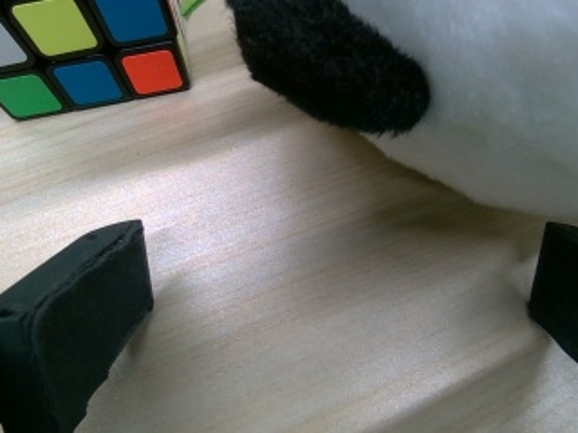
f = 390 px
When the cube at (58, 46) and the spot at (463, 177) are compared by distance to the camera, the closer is the spot at (463, 177).
